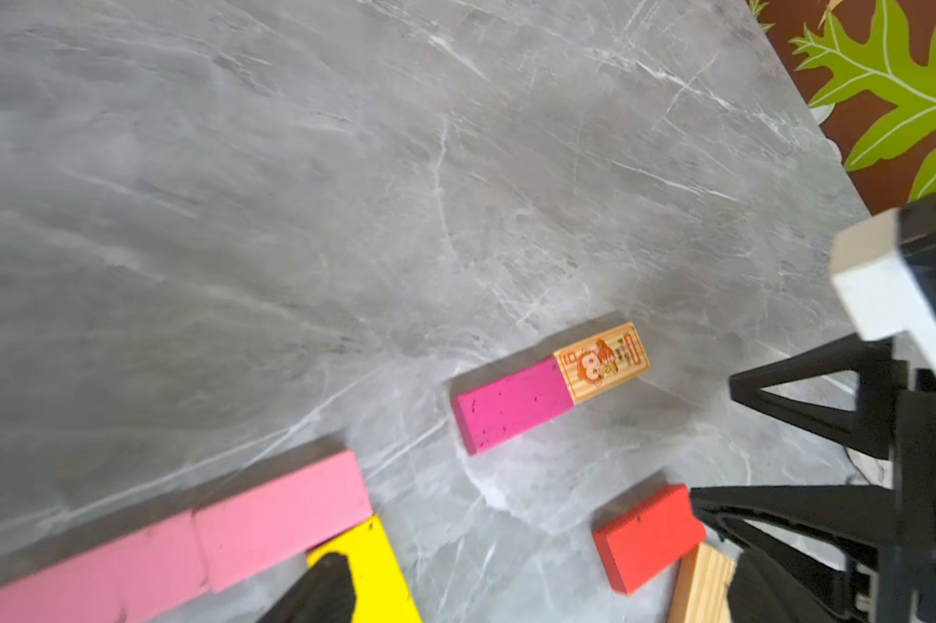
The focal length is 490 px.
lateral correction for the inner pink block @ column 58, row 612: left
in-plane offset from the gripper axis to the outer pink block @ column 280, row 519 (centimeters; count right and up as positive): (-10, -7)
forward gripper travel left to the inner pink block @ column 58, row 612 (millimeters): 39
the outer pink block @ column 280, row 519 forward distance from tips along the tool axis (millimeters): 76
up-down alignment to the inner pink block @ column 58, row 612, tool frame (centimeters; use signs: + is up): -7
